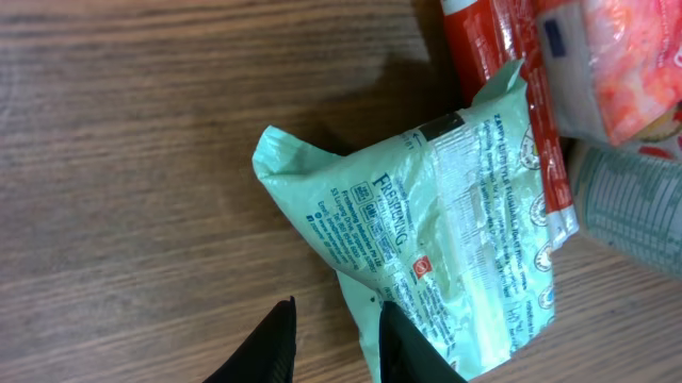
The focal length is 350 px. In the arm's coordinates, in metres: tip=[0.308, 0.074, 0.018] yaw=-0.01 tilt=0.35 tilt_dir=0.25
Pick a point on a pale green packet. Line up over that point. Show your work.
Pale green packet: pixel (416, 212)
Spot straight below the gripper: (309, 262)
Error right in the picture ≈ 0.022 m
Error up in the picture ≈ 0.029 m
Picture right, in the arm's axes = (cos(yaw), sin(yaw)) = (cos(-0.01), sin(-0.01)) = (1.000, -0.010)
Picture up, in the arm's axes = (-sin(yaw), cos(yaw)) = (0.010, 1.000)
Move = error right × picture right + error up × picture up = 0.022 × (1.000, -0.010) + 0.029 × (0.010, 1.000) = (0.022, 0.029) m
New position = tip + move = (0.308, 0.074) + (0.022, 0.029) = (0.330, 0.103) m
Distance to move = √(0.022² + 0.029²) = 0.036 m
Lined up to begin with (within 0.02 m)? 0.036 ≥ 0.02, so no
